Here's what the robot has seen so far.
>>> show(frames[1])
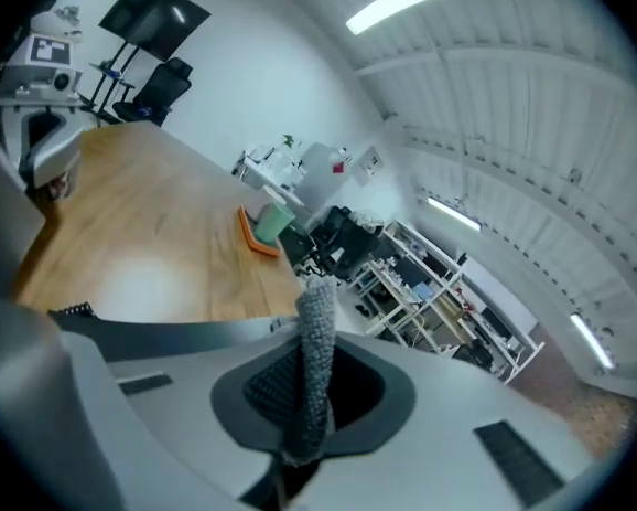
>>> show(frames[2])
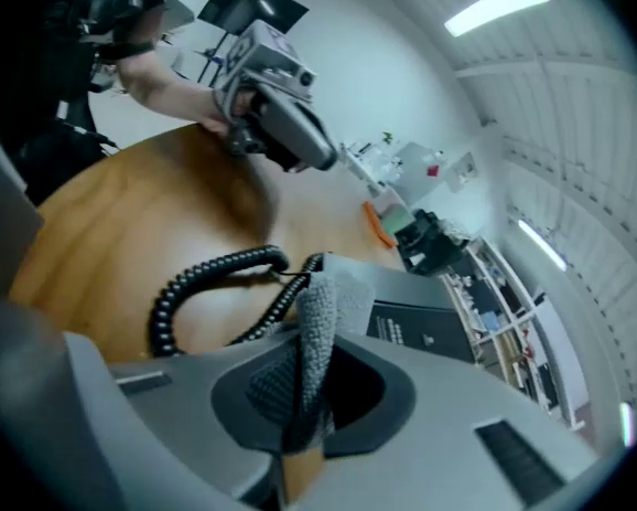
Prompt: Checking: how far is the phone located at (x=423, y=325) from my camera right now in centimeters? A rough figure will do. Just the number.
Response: 15

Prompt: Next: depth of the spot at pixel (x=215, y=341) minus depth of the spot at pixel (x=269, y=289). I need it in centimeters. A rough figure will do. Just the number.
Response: -5

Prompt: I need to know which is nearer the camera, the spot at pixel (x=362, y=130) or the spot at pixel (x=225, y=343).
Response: spot at pixel (x=225, y=343)

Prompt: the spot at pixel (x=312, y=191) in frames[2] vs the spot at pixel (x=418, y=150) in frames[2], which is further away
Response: spot at pixel (x=418, y=150) in frames[2]

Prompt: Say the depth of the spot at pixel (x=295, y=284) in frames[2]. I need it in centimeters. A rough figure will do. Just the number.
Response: 14

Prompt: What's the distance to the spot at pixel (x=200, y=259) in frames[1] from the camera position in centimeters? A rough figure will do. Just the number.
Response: 23

